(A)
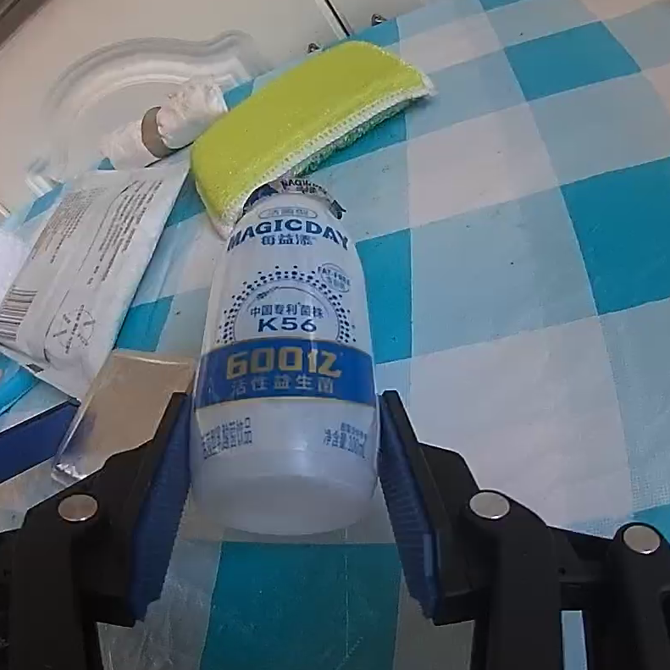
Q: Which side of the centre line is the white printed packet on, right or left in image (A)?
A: left
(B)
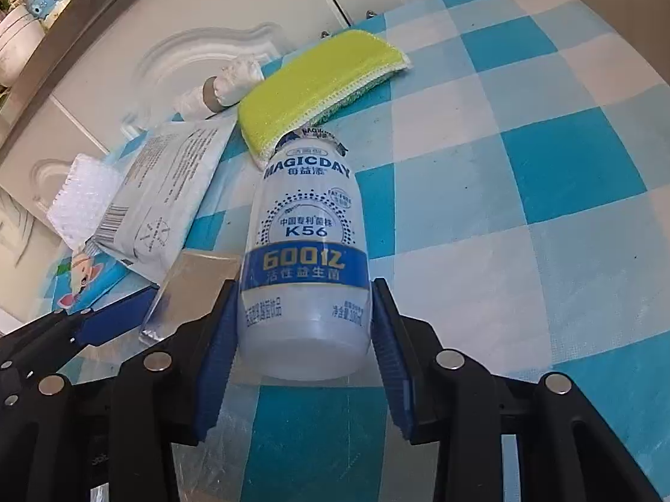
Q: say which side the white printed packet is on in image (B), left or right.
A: left
